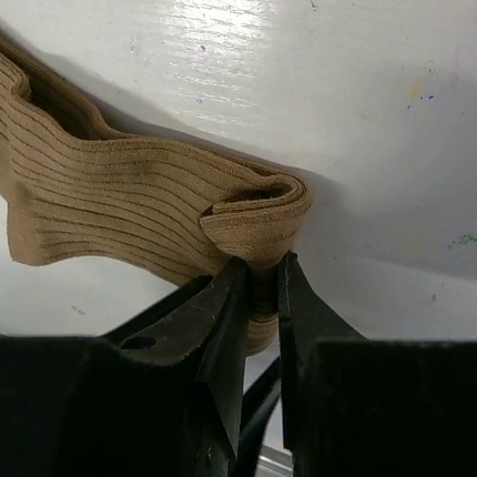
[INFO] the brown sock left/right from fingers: Left by 4 centimeters
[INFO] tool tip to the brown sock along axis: 2 centimeters
